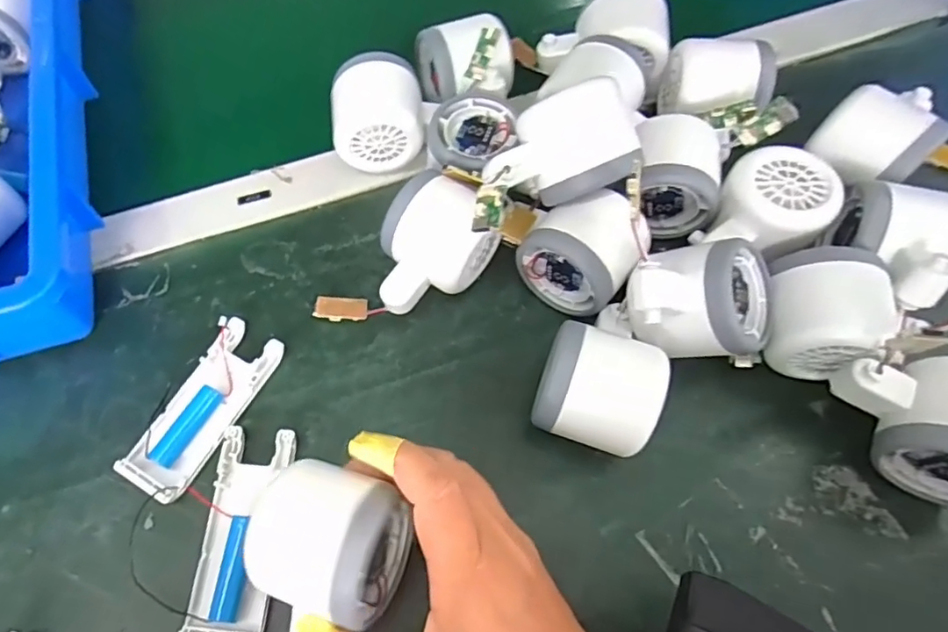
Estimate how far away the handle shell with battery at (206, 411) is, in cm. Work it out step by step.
Edges: (275, 338), (156, 500)
Physical size: about 11.5 cm
Size in pixels = sqrt((275 - 156)^2 + (500 - 338)^2) = 201 px
Focal length: about 580 px
Depth = focal length * physical size / size in pixels = 580 * 11.5 / 201 = 33.2 cm
